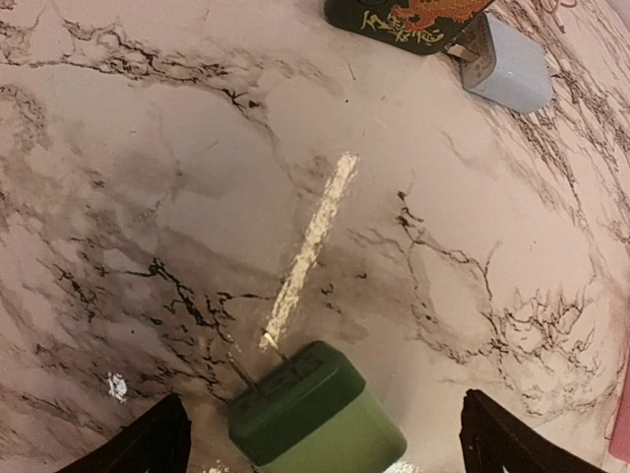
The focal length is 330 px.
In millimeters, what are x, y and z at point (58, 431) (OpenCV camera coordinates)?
(-95, 68, 81)

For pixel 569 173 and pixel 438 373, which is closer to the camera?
pixel 438 373

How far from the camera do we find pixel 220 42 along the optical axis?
0.111 m

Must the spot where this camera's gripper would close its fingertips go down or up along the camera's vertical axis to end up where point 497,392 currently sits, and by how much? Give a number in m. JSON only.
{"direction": "down", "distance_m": 0.019}

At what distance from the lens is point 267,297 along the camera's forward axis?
108 mm

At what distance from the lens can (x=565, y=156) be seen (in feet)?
0.542

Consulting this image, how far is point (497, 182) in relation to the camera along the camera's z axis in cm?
14.3

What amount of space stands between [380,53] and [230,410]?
15.5 cm

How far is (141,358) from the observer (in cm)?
9.4

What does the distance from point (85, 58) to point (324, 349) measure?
5.56 inches

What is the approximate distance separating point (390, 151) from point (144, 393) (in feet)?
0.417

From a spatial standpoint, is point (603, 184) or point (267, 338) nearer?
point (267, 338)

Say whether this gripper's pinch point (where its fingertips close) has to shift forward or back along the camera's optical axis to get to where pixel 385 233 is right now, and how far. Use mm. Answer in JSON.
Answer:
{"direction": "forward", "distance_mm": 30}

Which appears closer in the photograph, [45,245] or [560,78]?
[45,245]

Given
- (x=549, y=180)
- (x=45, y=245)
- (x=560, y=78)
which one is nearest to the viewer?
(x=45, y=245)

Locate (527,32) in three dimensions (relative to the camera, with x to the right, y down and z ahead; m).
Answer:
(0.145, -0.149, 0.171)

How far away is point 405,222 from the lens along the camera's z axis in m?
0.125

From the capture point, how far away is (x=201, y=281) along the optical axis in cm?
10.3

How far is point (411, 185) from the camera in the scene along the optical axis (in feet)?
0.420

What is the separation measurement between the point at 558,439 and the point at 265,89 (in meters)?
0.252

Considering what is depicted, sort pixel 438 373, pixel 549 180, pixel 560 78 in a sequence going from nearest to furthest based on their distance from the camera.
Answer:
pixel 438 373
pixel 549 180
pixel 560 78

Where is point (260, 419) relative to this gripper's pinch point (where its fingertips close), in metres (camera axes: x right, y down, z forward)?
(-0.018, -0.005, -0.011)

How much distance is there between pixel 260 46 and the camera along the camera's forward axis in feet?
0.377

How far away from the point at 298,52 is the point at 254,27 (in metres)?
0.022

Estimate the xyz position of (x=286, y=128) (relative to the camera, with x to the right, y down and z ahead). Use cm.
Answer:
(-1.2, -4.1, 11.5)

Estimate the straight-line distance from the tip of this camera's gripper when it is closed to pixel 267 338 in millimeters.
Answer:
32

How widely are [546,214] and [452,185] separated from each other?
0.070 meters
